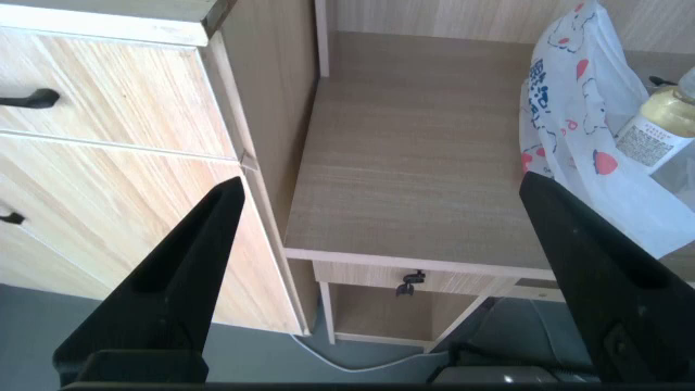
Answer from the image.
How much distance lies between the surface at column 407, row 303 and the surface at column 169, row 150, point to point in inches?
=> 30.1
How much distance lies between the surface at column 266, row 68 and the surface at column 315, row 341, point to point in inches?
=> 32.7
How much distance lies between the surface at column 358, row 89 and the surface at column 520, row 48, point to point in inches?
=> 12.6
